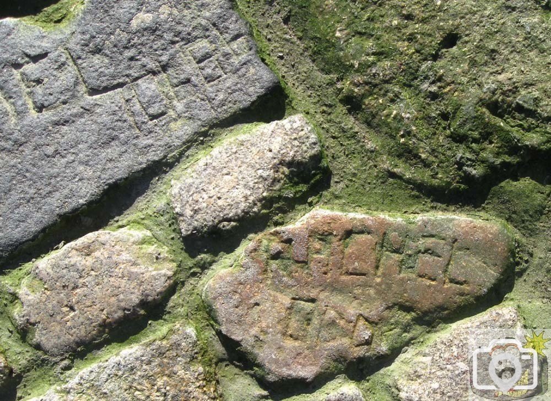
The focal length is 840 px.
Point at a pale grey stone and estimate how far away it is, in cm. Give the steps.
Pixel: (92, 288)
Opposite edges: (20, 326), (165, 248)
Span in pixels = √((165 - 20)² + (326 - 248)²) = 165 px
Actual span ≈ 21.9 cm
Distance = focal length · actual span / span in pixels = 840 · 21.9 / 165 = 111.5 cm
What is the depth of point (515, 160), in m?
1.05
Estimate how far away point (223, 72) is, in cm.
110.8
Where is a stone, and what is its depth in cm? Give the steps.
Pixel: (352, 287)
Opposite edges: (216, 322), (513, 245)
Span in pixels = √((513 - 216)² + (322 - 245)²) = 307 px
Actual span ≈ 39.3 cm
Distance = focal length · actual span / span in pixels = 840 · 39.3 / 307 = 107.5 cm
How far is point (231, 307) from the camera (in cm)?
107.8
